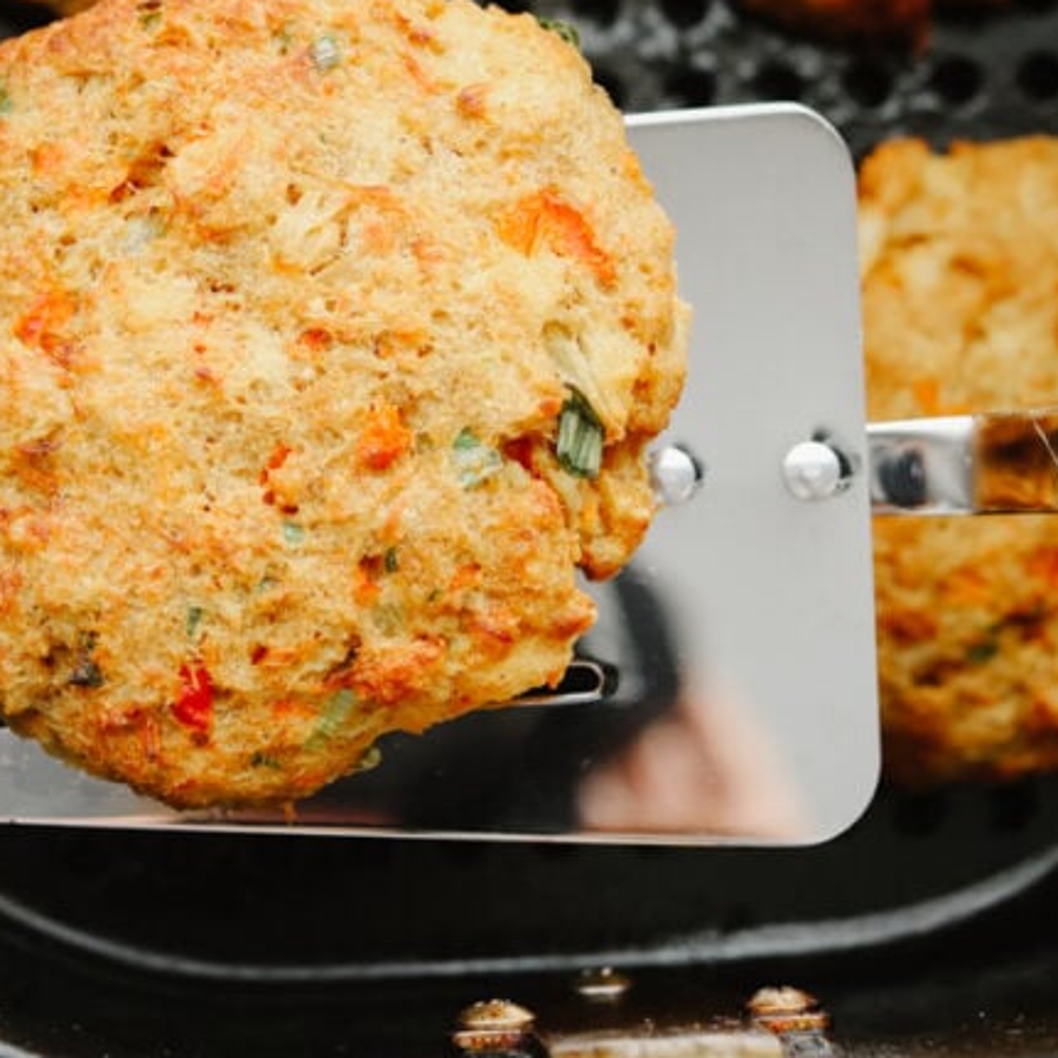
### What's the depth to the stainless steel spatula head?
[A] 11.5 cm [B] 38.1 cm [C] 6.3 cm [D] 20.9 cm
B

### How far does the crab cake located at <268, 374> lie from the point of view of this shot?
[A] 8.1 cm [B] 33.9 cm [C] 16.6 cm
B

